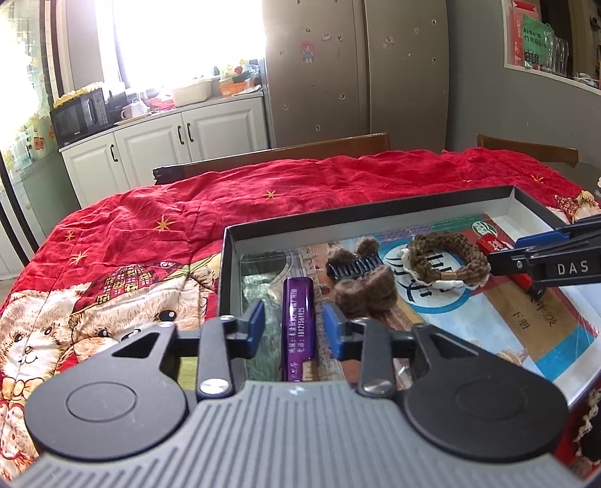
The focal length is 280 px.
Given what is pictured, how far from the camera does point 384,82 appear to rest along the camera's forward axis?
42.91 inches

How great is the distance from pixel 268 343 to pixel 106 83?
200.3 cm

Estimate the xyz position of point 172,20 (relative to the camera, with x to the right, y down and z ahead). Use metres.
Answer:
(-0.860, -1.505, 1.343)

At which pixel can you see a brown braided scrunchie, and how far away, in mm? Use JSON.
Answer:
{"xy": [446, 262], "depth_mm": 209}

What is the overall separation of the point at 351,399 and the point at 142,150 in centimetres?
172.1

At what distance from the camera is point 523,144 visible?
55.9 centimetres

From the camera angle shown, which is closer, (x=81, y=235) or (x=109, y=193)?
(x=81, y=235)

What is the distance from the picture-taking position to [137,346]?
77mm

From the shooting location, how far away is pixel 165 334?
83 mm

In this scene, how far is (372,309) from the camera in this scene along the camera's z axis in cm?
17.9

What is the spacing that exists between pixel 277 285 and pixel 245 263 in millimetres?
36

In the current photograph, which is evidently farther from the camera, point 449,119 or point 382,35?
point 449,119

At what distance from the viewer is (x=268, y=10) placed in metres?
0.85

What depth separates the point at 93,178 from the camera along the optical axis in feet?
4.64

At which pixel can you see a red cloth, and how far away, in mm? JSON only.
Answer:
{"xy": [262, 195], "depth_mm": 331}

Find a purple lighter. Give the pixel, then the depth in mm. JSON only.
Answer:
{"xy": [298, 323], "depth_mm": 165}

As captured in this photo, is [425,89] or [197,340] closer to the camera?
[197,340]

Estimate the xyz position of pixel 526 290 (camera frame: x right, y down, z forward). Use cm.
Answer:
(18.7, 4.3, 16.9)

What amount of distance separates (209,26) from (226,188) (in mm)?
1805

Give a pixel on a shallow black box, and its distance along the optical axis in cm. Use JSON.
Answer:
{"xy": [361, 214], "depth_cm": 23.7}

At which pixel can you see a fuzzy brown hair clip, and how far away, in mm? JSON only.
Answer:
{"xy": [359, 278], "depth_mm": 171}

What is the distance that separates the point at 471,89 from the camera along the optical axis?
3.435 feet

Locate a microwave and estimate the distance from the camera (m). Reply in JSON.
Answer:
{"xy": [81, 116], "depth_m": 1.196}
